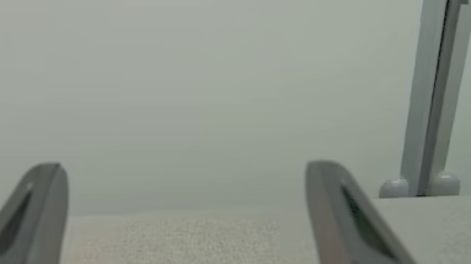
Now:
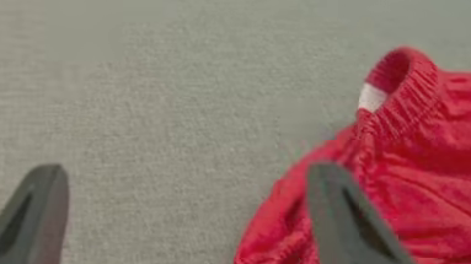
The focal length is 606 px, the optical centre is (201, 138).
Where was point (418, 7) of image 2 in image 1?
out of view
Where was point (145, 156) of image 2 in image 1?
out of view
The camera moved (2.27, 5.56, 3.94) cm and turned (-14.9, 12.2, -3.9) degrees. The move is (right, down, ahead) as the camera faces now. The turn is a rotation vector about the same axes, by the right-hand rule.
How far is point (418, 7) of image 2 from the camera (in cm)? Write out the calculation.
In image 1: out of view, so can't triangulate
Depth by eye ≈ 47.2 cm
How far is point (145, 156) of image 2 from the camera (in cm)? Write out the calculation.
In image 1: out of view, so can't triangulate
Depth by eye ≈ 27.3 cm
